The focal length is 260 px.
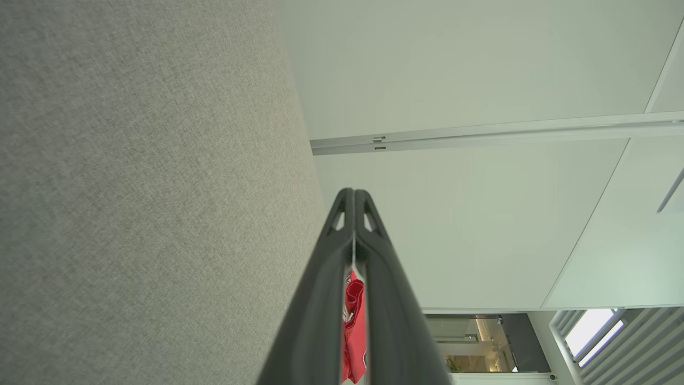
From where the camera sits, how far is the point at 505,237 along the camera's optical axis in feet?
3.335

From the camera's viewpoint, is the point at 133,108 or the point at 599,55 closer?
the point at 133,108

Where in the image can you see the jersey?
(353,320)

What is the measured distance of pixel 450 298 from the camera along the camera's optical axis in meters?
1.282

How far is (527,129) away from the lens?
754 millimetres

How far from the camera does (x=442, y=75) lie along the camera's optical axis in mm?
672

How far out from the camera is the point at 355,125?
2.552ft

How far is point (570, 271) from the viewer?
3.649ft

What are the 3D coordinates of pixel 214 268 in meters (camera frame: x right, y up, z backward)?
(-0.099, -0.065, -0.198)

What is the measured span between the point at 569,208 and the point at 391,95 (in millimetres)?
774

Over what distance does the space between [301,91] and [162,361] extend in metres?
0.676

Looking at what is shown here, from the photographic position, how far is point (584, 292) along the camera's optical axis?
1195 mm

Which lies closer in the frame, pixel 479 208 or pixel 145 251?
pixel 145 251

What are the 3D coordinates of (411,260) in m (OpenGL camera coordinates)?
(0.300, -0.335, -1.140)

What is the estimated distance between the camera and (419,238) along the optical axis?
3.448 feet

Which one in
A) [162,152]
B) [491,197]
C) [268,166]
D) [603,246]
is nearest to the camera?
[162,152]

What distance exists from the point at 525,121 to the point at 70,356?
0.925 m

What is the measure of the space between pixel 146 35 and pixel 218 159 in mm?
90
